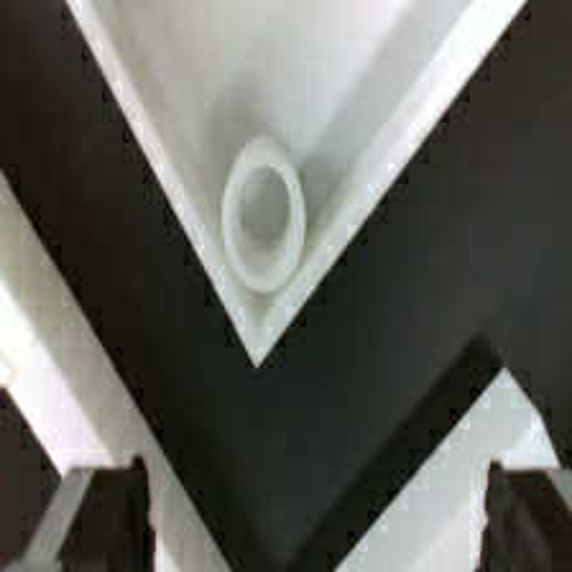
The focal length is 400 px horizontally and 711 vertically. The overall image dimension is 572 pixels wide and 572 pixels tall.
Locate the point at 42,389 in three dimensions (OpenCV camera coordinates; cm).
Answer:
(-10.5, 2.6, 17.1)

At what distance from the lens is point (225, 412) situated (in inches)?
7.77

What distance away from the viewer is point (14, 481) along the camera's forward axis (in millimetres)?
206

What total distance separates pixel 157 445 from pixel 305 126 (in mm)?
110

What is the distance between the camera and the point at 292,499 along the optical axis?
20.7cm

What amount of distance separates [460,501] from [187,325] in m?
0.13

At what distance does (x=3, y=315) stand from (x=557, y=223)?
24.5 cm

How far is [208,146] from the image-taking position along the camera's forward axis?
0.17 meters

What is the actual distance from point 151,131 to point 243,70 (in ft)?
0.14

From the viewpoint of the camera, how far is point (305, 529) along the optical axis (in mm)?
210

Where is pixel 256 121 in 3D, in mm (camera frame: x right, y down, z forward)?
(-14, -38, 171)

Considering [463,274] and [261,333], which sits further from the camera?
[463,274]

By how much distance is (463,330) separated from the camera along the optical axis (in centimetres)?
19.4

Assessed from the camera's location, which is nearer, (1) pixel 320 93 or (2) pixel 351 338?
(1) pixel 320 93

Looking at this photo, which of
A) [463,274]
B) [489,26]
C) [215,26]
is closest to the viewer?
[489,26]

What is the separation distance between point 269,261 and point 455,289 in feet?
0.30

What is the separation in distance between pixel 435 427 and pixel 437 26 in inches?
4.22

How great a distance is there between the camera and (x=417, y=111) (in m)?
0.15

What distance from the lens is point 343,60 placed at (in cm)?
16.9

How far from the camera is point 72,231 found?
0.589 feet

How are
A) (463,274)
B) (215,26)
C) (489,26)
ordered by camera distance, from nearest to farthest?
(489,26) → (215,26) → (463,274)

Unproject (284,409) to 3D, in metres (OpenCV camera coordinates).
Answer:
(-0.003, 0.036, 0.198)
